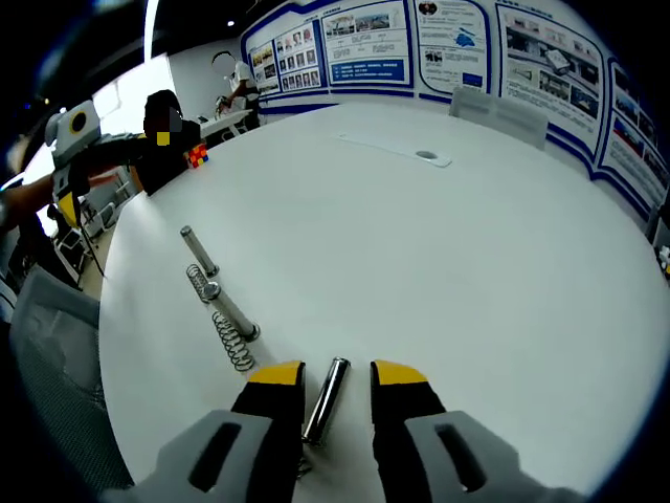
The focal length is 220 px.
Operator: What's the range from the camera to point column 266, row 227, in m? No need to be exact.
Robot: Approx. 0.24 metres
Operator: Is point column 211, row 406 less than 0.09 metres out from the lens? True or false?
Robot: False
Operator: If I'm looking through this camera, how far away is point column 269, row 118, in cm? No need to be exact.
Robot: Approx. 351 centimetres
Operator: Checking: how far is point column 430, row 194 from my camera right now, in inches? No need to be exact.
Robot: Approx. 10 inches
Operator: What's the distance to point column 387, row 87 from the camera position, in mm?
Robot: Approx. 1748 millimetres
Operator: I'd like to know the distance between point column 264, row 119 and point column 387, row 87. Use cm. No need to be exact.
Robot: Approx. 295 centimetres
